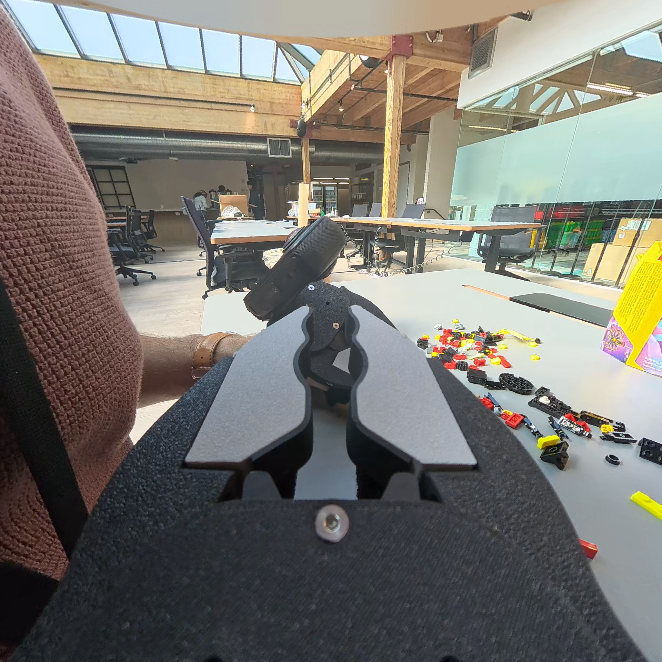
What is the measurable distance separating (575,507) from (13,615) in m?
0.286

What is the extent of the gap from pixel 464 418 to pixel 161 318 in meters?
2.999

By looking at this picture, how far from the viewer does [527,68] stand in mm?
3534

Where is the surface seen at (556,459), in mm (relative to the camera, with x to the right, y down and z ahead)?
(165, 94, 203)

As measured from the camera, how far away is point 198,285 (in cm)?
372.0

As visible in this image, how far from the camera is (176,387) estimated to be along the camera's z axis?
0.272 meters

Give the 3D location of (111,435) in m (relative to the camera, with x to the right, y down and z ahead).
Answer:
(-0.134, 0.064, 0.170)

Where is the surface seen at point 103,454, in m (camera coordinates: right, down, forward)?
(-0.139, 0.075, 0.170)

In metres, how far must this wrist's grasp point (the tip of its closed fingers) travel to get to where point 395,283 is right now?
0.594

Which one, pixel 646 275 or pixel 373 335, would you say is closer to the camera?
pixel 373 335

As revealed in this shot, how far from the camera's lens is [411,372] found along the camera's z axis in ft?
0.289

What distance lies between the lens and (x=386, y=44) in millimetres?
3778

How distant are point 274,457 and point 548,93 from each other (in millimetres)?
5269

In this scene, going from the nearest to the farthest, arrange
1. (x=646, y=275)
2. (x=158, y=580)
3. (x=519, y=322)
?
(x=158, y=580) → (x=646, y=275) → (x=519, y=322)

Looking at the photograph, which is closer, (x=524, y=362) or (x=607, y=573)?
(x=607, y=573)

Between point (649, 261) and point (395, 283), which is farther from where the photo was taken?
point (395, 283)

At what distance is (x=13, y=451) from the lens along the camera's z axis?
110 mm

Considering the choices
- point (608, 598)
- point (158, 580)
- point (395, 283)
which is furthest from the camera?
point (395, 283)

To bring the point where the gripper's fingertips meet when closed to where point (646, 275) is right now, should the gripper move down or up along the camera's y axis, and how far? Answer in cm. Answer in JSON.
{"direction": "up", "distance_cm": 5.3}

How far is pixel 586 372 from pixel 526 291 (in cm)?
36.0

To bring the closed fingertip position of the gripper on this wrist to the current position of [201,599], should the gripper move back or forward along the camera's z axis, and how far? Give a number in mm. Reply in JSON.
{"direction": "back", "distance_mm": 103}

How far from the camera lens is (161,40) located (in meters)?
4.985

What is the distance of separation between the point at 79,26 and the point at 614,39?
302.70 inches

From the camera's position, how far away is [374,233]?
4338mm

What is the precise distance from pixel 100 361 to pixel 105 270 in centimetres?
6.2

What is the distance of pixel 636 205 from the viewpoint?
9.794 ft

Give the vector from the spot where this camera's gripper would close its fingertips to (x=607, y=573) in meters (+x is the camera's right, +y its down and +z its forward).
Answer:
(0.145, 0.136, 0.002)
